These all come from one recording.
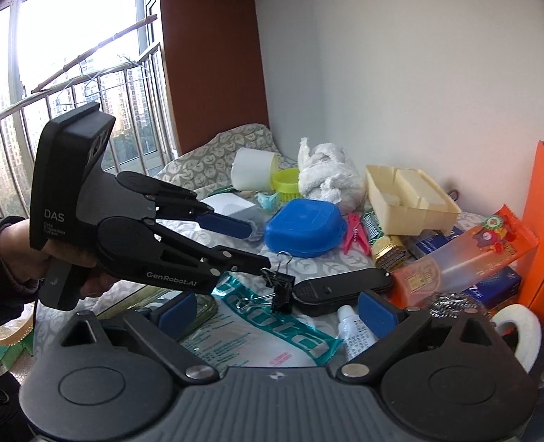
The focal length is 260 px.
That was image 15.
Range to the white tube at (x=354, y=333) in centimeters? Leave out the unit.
12.9

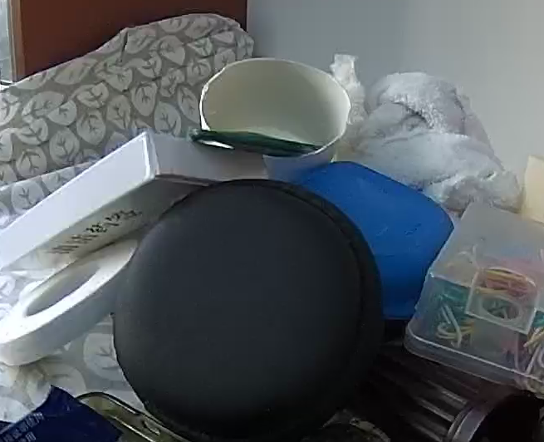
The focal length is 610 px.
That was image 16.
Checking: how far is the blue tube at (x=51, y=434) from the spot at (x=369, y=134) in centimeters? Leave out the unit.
16.5

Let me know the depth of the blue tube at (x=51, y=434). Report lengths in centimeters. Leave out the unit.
12.4

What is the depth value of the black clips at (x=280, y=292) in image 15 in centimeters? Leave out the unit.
16.2

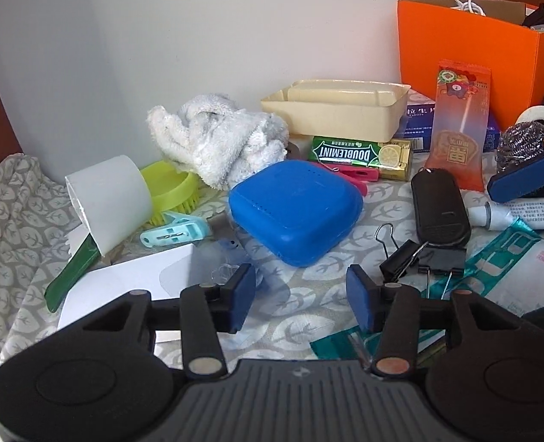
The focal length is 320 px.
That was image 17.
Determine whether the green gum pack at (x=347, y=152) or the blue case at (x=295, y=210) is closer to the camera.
blue case

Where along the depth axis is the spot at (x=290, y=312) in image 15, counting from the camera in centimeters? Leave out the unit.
15.7

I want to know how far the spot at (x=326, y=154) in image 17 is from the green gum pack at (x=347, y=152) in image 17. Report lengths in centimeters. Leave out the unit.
1.4

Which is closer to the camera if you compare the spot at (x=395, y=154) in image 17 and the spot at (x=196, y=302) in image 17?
spot at (x=196, y=302) in image 17

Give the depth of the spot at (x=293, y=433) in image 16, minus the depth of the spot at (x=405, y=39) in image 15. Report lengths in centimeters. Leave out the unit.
-9.2

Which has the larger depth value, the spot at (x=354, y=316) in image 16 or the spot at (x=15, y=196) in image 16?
spot at (x=15, y=196) in image 16

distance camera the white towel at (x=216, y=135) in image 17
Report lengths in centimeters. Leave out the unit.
17.8

